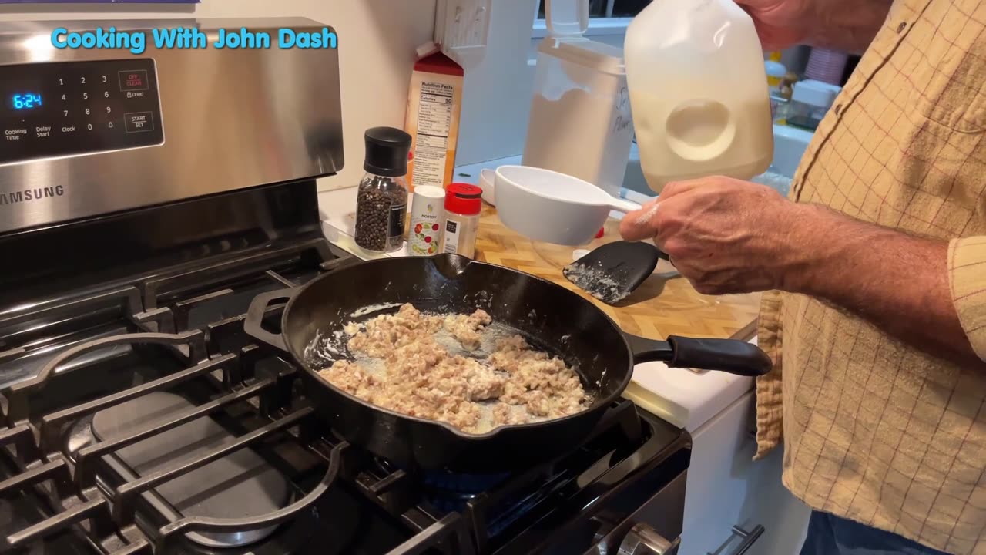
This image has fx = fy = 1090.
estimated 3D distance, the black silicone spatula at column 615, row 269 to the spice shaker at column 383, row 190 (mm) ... 261
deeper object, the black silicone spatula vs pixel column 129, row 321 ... black silicone spatula
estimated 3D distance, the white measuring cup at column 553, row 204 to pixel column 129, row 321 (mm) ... 427
